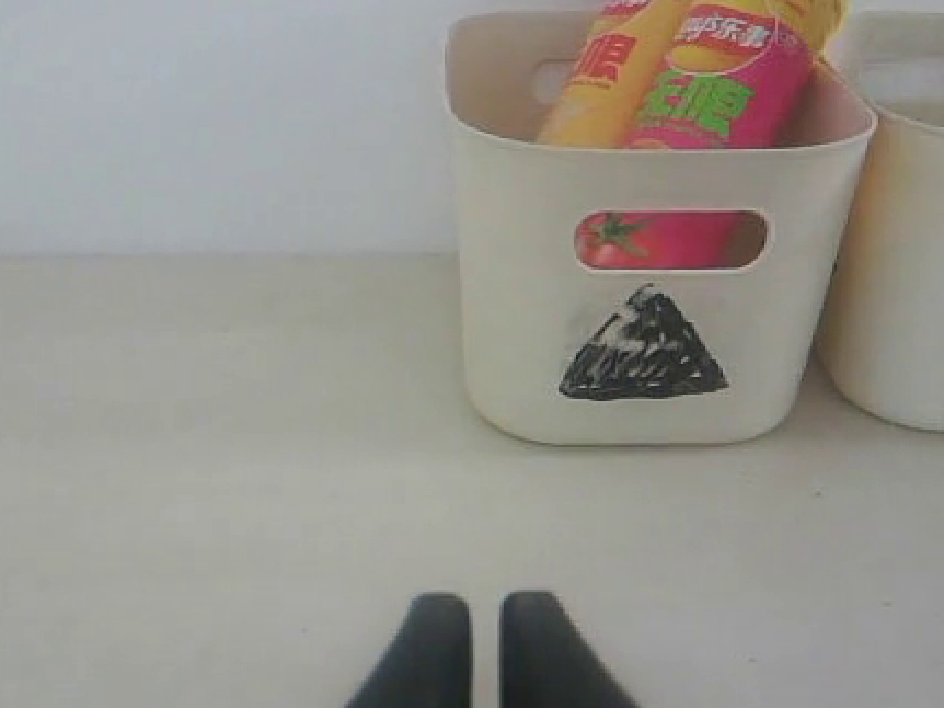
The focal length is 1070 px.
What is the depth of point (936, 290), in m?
0.464
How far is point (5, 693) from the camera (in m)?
0.367
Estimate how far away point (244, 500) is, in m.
0.460
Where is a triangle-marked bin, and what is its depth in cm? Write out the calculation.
Position in the image: (583, 354)
Endpoints: (458, 229), (842, 229)
Size in pixels = 842 - 458 = 384 px
Physical size ≈ 15.8 cm
Distance = focal length * physical size / size in pixels = 1070 * 15.8 / 384 = 44.0 cm
